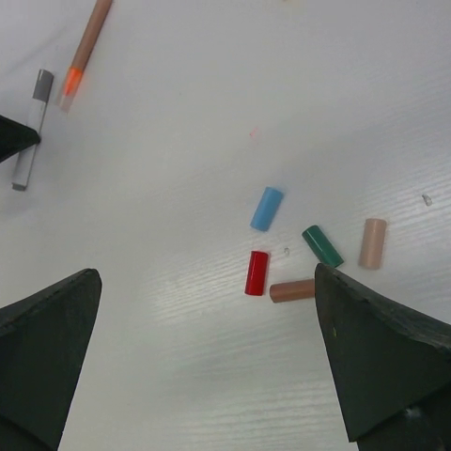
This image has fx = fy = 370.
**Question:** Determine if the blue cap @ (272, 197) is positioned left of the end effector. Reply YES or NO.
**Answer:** NO

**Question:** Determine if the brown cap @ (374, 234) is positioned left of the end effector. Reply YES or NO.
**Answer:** NO

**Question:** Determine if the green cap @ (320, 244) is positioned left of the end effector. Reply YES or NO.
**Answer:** NO

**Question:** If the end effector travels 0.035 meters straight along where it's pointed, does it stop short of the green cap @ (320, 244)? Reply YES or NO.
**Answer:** YES

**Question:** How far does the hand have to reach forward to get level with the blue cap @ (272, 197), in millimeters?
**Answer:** About 99 millimeters

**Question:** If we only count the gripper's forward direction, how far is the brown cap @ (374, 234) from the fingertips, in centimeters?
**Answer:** About 6.0 centimeters

